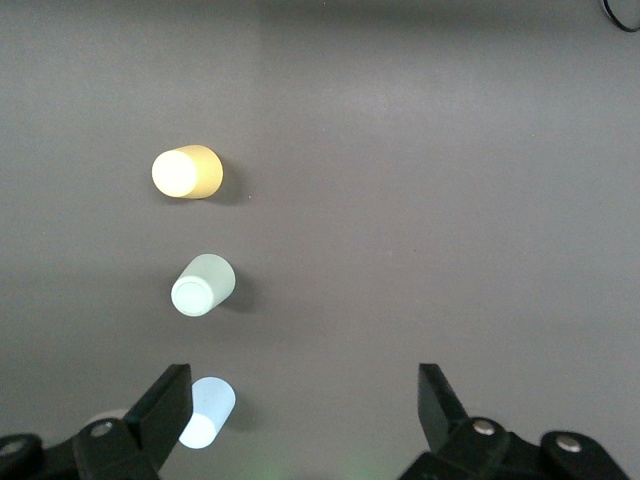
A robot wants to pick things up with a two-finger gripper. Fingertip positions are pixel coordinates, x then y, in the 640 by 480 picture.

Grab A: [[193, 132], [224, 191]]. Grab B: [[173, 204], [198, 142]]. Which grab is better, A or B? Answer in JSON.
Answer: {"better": "B", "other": "slips"}

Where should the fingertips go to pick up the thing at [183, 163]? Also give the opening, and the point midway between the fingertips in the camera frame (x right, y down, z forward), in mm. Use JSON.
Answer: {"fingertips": [[182, 142], [192, 204]], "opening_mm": 80, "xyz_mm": [-175, -87, 499]}

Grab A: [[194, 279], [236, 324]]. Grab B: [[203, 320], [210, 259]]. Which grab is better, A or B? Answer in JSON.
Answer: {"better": "B", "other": "finger_hits_object"}

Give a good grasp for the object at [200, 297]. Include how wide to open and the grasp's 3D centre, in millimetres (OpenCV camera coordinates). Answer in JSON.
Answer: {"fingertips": [[174, 275], [222, 308]], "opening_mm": 77, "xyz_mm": [-168, 68, 522]}

